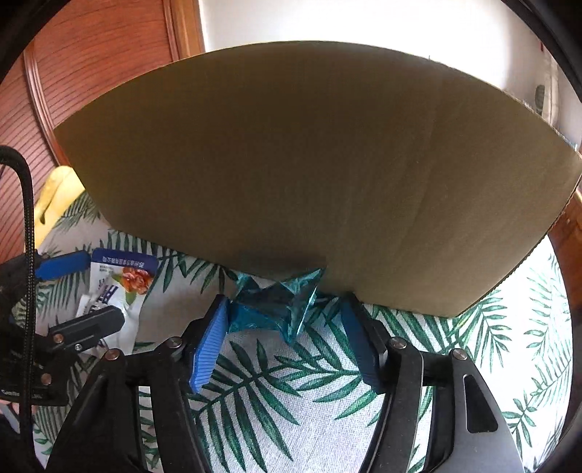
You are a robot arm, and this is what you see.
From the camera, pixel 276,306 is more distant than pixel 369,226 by 0.025 m.
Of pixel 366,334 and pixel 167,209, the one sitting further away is pixel 167,209.
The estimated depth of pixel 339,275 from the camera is 0.105 m.
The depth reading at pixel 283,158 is 0.063 m.
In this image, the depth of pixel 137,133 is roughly 0.068 m.
